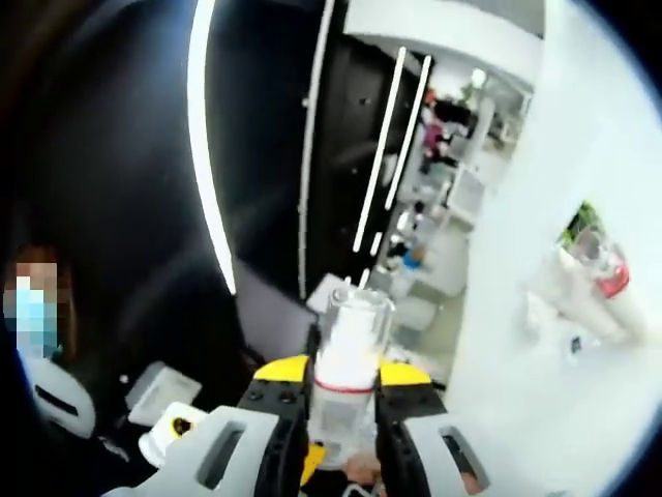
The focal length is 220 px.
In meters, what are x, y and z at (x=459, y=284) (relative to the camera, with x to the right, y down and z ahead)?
(1.559, 0.331, 2.676)

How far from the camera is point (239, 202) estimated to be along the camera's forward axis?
7.444 ft

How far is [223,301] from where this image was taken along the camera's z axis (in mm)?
2574

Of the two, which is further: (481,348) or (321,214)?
(321,214)

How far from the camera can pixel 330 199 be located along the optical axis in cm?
394.1

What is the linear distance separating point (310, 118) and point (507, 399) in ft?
9.801

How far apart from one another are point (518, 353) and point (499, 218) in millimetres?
585

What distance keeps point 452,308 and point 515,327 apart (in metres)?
2.875

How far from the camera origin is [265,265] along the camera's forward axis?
3223 mm

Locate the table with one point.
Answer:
[592,290]

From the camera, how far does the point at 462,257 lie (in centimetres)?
245.7

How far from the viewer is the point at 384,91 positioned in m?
3.490

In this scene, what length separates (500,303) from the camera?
46.8 cm

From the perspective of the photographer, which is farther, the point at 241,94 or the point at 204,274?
the point at 204,274

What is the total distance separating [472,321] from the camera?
1.957ft

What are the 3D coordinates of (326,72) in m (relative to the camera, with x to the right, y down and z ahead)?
(-0.255, -2.610, 2.236)

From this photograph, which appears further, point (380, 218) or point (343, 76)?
point (380, 218)

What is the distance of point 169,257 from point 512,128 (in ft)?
11.415

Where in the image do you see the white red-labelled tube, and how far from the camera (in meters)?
(347, 378), 0.095 meters
